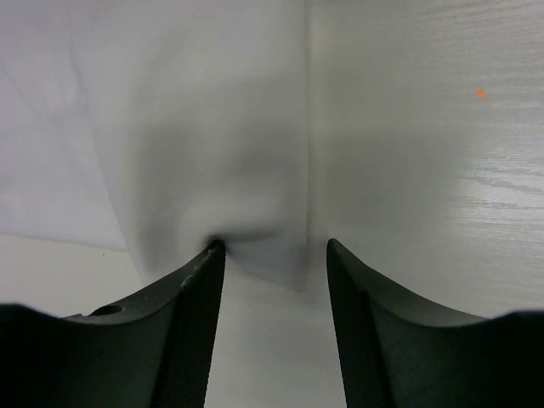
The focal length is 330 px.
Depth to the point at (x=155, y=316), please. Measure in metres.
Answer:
0.069 metres
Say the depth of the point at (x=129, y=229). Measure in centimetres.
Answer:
18.9 centimetres
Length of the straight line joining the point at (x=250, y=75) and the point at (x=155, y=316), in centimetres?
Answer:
10.6 centimetres
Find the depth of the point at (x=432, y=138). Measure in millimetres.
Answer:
123 millimetres
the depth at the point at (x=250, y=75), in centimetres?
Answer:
14.0 centimetres
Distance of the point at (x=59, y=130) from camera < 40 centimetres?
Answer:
yes
